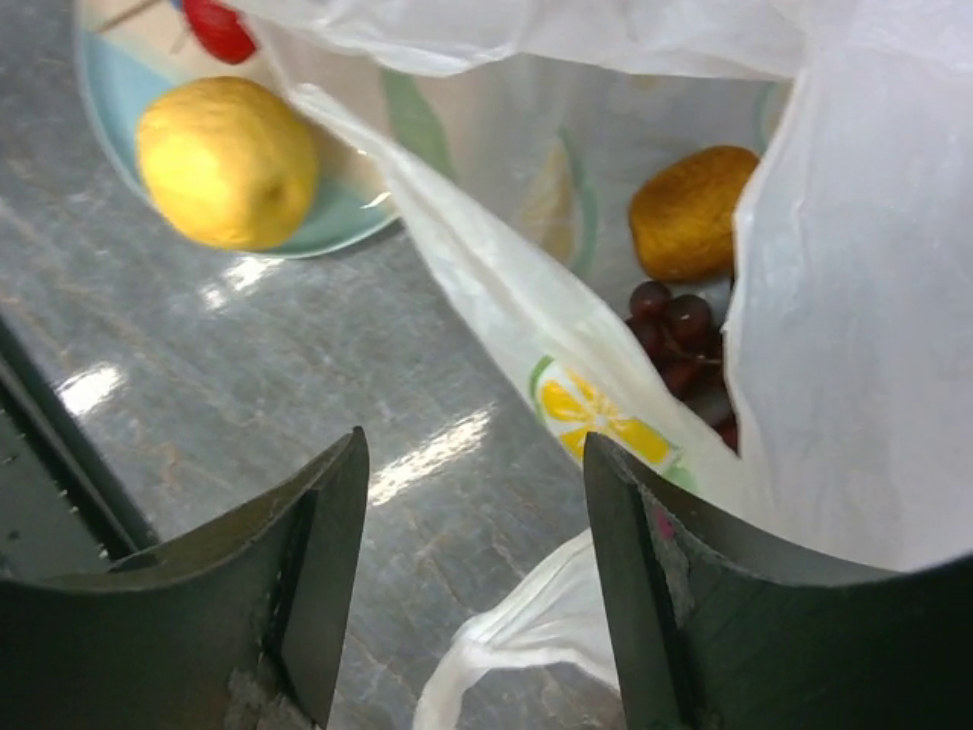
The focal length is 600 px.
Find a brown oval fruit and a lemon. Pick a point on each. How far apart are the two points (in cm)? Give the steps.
Brown oval fruit: pixel (680, 213), depth ≈ 25.7 cm
Lemon: pixel (228, 158), depth ≈ 23.7 cm
Gap across the image ≈ 18.8 cm
Depth gap = 25.7 - 23.7 = 2.0 cm
Distance = √(gap across the image² + depth gap²) = √(18.8² + 2.0²) = 18.9 cm
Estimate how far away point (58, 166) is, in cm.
32.7
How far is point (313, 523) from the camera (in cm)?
9.8
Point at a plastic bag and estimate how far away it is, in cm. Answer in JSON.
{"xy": [511, 148], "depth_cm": 30.0}
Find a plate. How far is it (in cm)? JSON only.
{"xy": [149, 53], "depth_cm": 30.3}
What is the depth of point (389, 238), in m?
0.313
